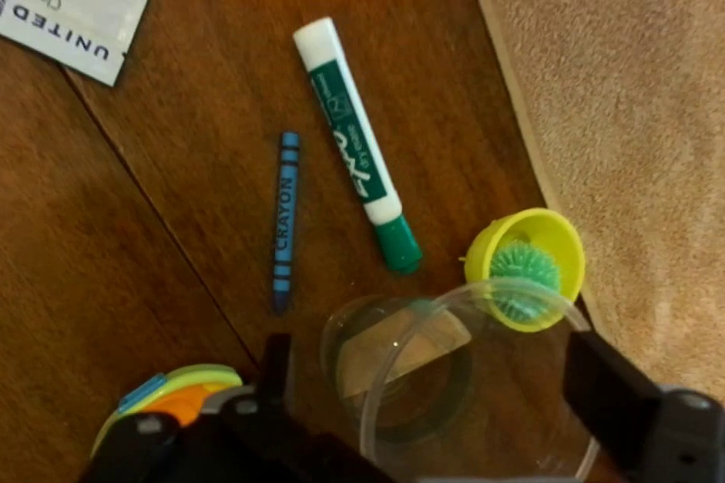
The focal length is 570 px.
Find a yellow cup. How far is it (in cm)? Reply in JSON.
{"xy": [571, 258], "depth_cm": 28.4}
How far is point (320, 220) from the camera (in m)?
0.270
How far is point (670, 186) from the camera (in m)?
0.333
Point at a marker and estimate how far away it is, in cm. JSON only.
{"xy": [351, 142], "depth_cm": 25.6}
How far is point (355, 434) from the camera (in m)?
0.284
